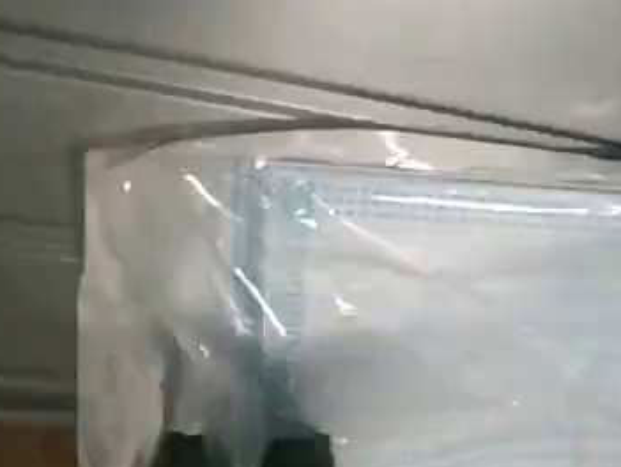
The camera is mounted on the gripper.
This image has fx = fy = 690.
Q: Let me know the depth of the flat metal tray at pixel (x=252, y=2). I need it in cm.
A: Roughly 14.6 cm.
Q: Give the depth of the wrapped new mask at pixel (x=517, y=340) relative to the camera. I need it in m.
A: Looks like 0.183 m.
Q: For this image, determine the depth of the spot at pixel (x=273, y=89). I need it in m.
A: Somewhere near 0.156 m.
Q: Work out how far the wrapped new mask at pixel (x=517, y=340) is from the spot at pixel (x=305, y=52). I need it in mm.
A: It comes to 94 mm.
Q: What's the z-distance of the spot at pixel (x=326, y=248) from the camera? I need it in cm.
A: 16.6 cm or so.
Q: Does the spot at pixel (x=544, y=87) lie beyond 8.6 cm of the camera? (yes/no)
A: Yes
